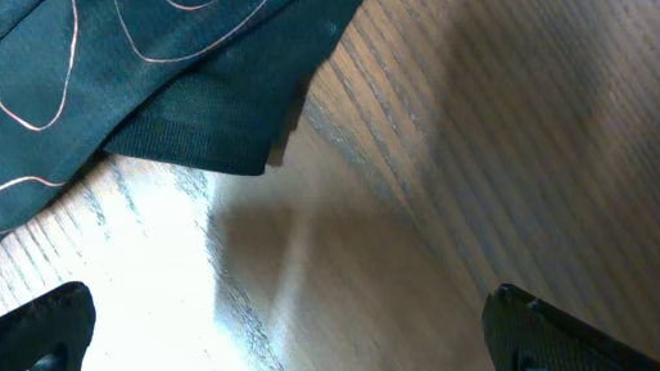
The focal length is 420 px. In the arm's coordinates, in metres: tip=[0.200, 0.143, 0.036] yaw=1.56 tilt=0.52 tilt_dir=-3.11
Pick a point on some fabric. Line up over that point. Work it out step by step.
Fabric: at (78, 39)
Where the gripper would land: (292, 266)
Offset right in the image ≈ -0.065 m
Offset up in the image ≈ 0.070 m
Image right, in the arm's axes = (cos(yaw), sin(yaw)) = (cos(1.56), sin(1.56)) = (0.011, 1.000)
Image up, in the arm's axes = (-sin(yaw), cos(yaw)) = (-1.000, 0.011)
Move = offset right × image right + offset up × image up = -0.065 × (0.011, 1.000) + 0.070 × (-1.000, 0.011) = (-0.071, -0.064) m
New position = tip + move = (0.200, 0.143) + (-0.071, -0.064) = (0.129, 0.079) m
Length of the move = √((-0.071)² + (-0.064)²) = 0.096 m
Lined up to begin with (within 0.02 m)? 0.096 ≥ 0.02, so no
